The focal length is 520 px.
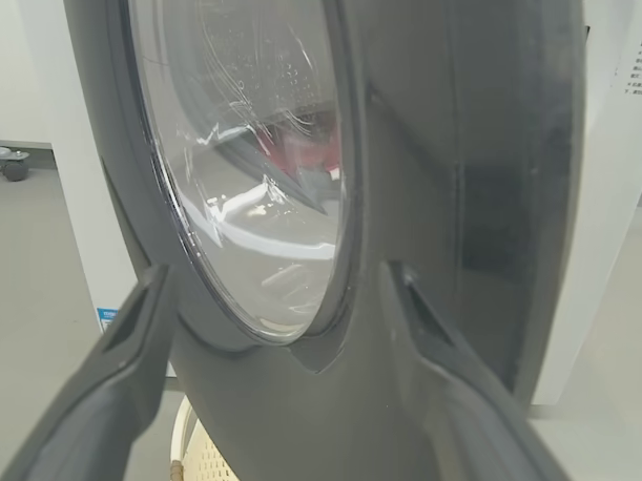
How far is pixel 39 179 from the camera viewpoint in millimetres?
1165

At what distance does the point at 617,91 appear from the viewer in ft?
1.470

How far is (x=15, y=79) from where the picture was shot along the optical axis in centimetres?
106.3

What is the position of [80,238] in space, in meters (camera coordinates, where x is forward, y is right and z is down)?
(0.553, -0.268, -0.001)

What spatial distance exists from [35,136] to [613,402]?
1221 mm

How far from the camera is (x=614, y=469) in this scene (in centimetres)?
62.2

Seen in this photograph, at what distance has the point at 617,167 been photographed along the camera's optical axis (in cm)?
48.2

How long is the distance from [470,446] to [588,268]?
1.746 feet

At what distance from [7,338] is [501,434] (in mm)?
832

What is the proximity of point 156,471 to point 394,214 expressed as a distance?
1.849 ft

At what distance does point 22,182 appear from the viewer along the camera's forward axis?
1.153 m

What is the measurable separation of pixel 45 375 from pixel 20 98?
2.359 ft

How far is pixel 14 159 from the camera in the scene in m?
1.162

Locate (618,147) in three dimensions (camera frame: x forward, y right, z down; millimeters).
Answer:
(472, 259, -82)

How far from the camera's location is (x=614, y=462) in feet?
2.065

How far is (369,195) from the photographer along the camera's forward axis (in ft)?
0.430

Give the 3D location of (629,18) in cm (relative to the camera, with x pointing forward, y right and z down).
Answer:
(41.6, 24.1, -17.4)
